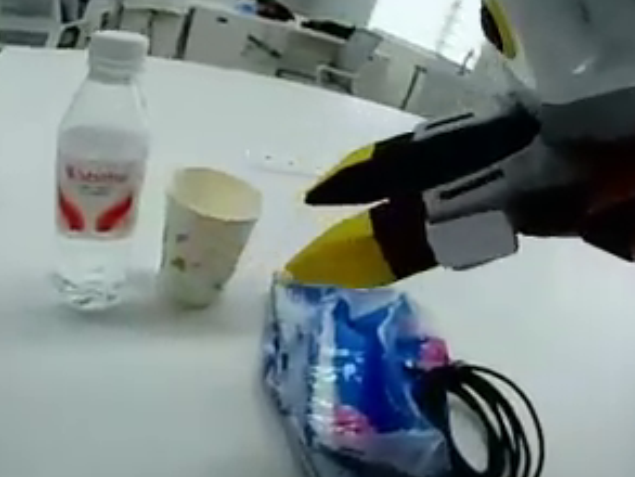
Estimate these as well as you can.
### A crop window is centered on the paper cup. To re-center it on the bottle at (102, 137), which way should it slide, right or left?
Left.

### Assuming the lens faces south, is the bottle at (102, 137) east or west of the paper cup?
East.

